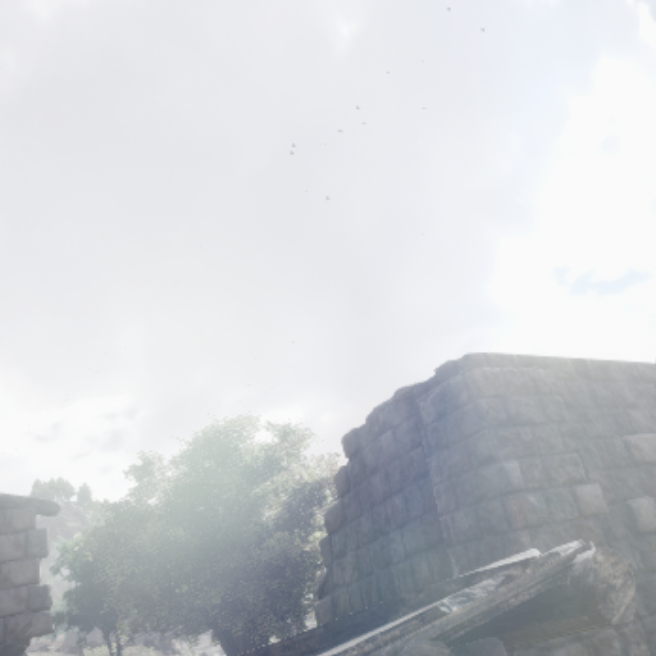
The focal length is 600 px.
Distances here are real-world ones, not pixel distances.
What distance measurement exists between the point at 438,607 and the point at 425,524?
245 inches

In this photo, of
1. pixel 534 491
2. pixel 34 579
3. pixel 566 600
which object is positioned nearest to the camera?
pixel 566 600

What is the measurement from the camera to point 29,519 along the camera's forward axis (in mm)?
10797

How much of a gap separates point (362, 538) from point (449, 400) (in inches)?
139

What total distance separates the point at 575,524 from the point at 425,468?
7.29 feet

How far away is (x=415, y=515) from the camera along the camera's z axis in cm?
828

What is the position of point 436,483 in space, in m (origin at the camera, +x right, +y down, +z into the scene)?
(1.36, 1.92, 7.31)

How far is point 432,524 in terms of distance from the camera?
794cm

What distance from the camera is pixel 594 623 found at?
2.40m

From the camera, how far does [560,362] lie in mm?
8095

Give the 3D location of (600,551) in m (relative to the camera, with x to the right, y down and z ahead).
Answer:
(1.15, 0.94, 2.45)

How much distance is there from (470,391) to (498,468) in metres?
0.93

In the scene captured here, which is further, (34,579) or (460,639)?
(34,579)

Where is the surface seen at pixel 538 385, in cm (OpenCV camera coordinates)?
(257, 72, 712)

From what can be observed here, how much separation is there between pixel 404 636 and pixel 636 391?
25.7ft

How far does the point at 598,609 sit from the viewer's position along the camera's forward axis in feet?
7.73

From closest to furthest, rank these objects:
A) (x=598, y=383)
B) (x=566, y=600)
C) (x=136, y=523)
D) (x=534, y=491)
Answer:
(x=566, y=600), (x=534, y=491), (x=598, y=383), (x=136, y=523)

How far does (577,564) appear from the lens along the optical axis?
2.46 meters

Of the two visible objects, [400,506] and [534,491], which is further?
[400,506]

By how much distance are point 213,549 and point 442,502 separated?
40.8ft

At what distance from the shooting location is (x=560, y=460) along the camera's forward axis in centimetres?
670

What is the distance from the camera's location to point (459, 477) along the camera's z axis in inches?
272

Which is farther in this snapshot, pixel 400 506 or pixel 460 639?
pixel 400 506
